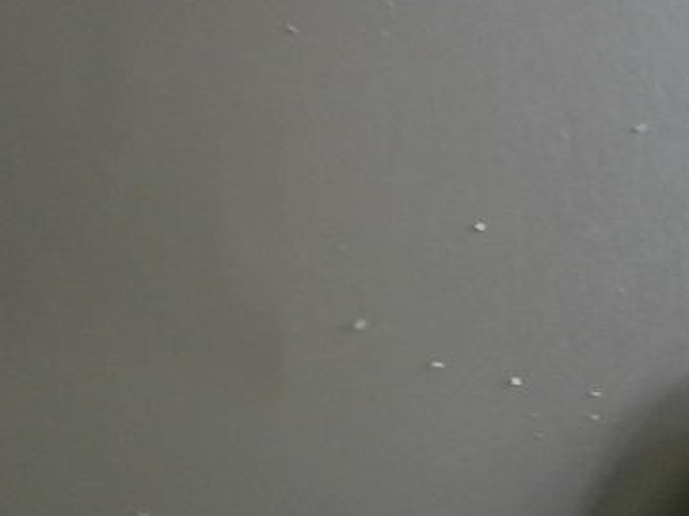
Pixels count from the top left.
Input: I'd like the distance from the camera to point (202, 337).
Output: Approx. 217 mm.
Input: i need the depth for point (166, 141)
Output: Approx. 211 mm.
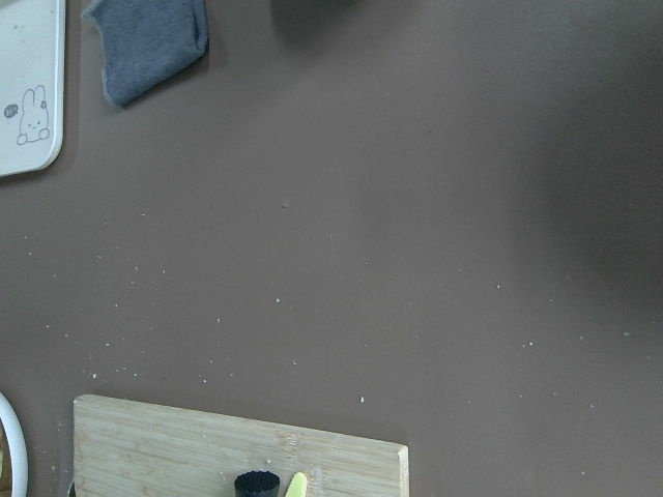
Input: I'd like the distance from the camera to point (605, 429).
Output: Approx. 276 mm.
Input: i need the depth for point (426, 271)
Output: Approx. 328 mm.
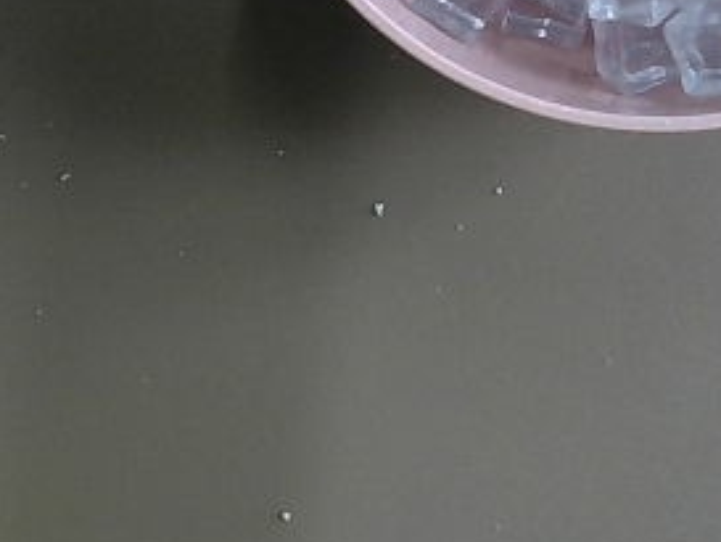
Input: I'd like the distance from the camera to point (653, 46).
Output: Approx. 298 mm.
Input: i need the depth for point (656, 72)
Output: Approx. 302 mm.
